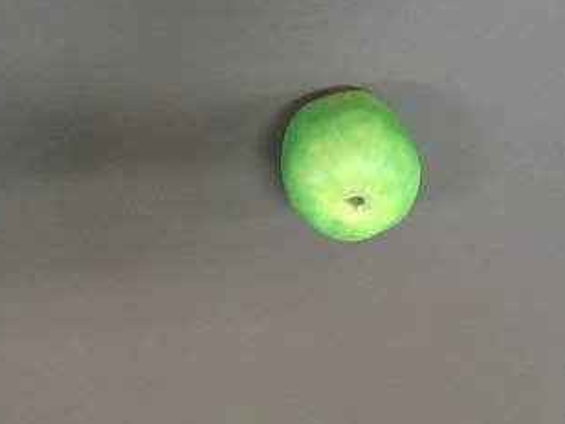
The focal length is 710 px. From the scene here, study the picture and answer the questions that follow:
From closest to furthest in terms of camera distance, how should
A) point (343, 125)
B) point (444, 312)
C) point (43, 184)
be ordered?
point (343, 125) → point (43, 184) → point (444, 312)

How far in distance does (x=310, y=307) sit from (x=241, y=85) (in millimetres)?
168

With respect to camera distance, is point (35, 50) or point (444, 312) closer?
point (35, 50)

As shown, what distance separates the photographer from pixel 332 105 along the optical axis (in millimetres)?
393

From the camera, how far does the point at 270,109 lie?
0.427m

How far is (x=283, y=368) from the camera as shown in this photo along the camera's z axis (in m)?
0.525

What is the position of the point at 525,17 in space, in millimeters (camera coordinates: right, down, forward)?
(135, -108, 405)

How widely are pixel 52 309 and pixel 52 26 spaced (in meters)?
0.201

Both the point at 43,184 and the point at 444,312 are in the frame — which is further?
the point at 444,312

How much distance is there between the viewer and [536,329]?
20.22 inches

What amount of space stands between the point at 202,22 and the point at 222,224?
13.1cm

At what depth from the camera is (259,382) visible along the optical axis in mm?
532

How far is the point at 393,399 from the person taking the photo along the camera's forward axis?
0.544 metres

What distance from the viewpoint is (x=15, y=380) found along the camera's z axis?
0.525m

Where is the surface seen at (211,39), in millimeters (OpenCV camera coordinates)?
(-41, -98, 405)

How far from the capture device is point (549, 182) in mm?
456

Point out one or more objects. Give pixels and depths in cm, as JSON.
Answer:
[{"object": "apple", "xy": [351, 164], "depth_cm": 37.4}]

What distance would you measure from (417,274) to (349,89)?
0.142 m
